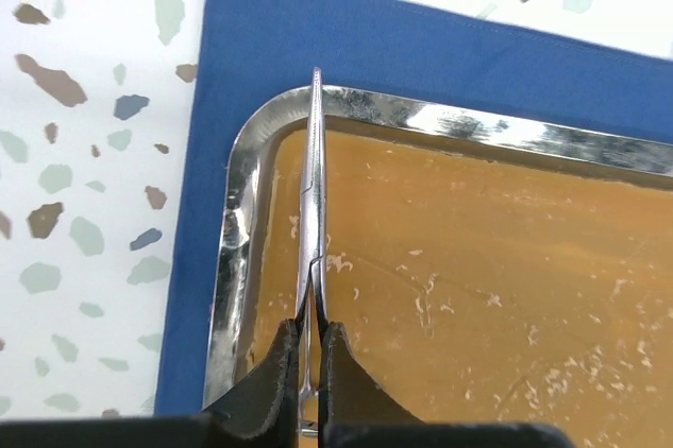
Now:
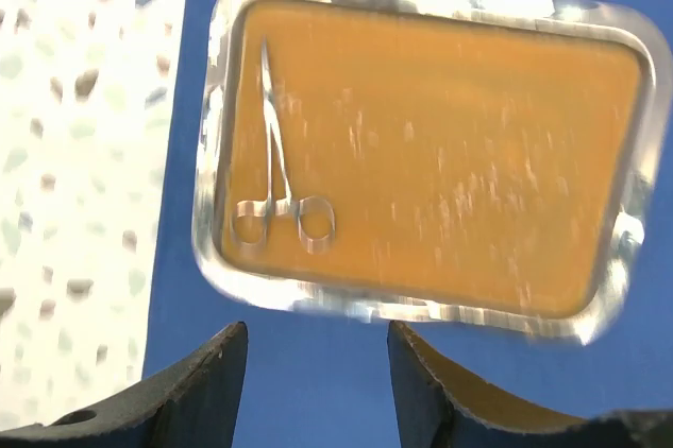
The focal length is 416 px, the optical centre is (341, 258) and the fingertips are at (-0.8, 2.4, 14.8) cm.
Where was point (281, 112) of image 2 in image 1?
[326, 273]
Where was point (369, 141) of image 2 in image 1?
[441, 316]
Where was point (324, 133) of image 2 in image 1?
[381, 304]
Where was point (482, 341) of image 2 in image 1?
out of view
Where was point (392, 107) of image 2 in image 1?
[475, 275]
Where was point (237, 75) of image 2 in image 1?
[265, 221]
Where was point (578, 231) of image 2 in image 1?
out of view
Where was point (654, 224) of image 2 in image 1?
out of view
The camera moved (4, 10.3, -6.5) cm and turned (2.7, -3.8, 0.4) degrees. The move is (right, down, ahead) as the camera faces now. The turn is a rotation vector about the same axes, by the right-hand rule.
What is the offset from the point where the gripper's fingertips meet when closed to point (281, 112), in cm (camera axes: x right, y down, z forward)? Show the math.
Match in image 1: (326, 273)
Lens distortion: small
With the camera's turn undone = (326, 273) rotated by (-2.7, 3.8, -0.4) degrees = (354, 293)
Shift in y = 293 - 112 = 181 px
Pixels from centre = 293 - 258 = 35 px
Depth = (focal length * move down - pixels from centre * move ahead) / shift = (416 * 10.3 - 35 * (-6.5)) / 181 = (4284.8 - (-227.5)) / 181 = 4512.3 / 181 = 24.9 cm
Right of the camera = (x - centre x) * depth / focal length = (281 - 341) * 24.9 / 416 = -3.6 cm
Down from the camera = (y - centre y) * depth / focal length = (112 - 258) * 24.9 / 416 = -8.7 cm
From the fingertips = (right, down, depth) - fingertips = (-3.6, -8.7, 24.9) - (-0.8, 2.4, 14.8) = (-2.8, -11.1, 10.1) cm
Would closing now pinch that exact spot? no
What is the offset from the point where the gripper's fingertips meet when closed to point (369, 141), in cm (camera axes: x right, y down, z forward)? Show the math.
Match in image 1: (441, 316)
Lens distortion: small
With the camera's turn undone = (441, 316) rotated by (-2.7, 3.8, -0.4) degrees = (472, 337)
Shift in y = 337 - 141 = 196 px
Pixels from centre = 337 - 258 = 79 px
Depth = (focal length * move down - pixels from centre * move ahead) / shift = (416 * 10.3 - 79 * (-6.5)) / 196 = (4284.8 - (-513.5)) / 196 = 4798.3 / 196 = 24.5 cm
Right of the camera = (x - centre x) * depth / focal length = (369 - 341) * 24.5 / 416 = 1.6 cm
Down from the camera = (y - centre y) * depth / focal length = (141 - 258) * 24.5 / 416 = -6.9 cm
From the fingertips = (right, down, depth) - fingertips = (1.6, -6.9, 24.5) - (-0.8, 2.4, 14.8) = (2.4, -9.3, 9.7) cm
Would closing now pinch that exact spot? no
